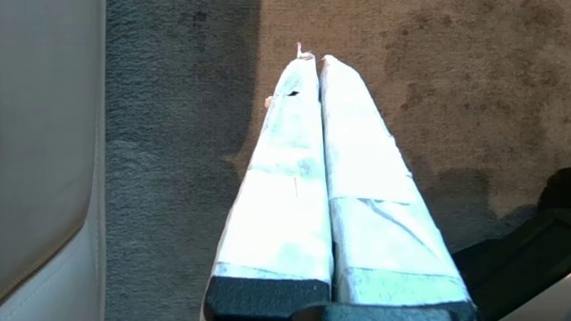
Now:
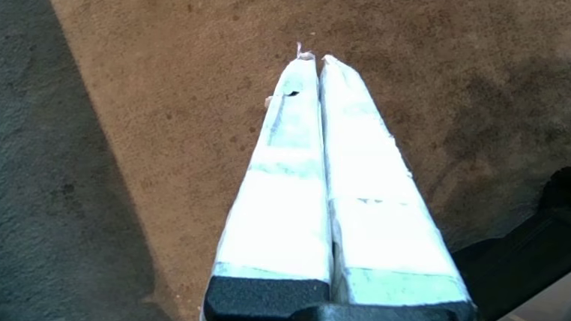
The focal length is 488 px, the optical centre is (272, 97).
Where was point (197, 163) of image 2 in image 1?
[338, 43]
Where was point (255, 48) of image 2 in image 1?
out of view
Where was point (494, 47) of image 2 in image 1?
out of view
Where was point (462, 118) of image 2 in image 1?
out of view
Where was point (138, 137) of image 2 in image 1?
out of view
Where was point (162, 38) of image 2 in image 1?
out of view
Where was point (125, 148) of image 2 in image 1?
out of view
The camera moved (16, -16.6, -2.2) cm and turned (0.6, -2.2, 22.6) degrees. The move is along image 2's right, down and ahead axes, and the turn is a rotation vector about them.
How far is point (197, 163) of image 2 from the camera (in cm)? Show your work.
Match in image 1: (338, 43)
Lens distortion: small
With the camera's turn undone = (338, 43) rotated by (-0.6, 2.2, -22.6) degrees = (332, 23)
Parallax in y = 23 - 163 = -140 px
Pixels from centre = 23 - 97 = -74 px
Depth = (focal length * move down - pixels from centre * move ahead) / parallax = (488 * (-16.6) - (-74) * (-2.2)) / (-140) = (-8100.8 - 162.8) / (-140) = -8263.6 / (-140) = 59.0 cm
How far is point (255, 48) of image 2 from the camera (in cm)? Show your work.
Match in image 1: out of view, so can't triangulate
Depth by eye: about 57.0 cm
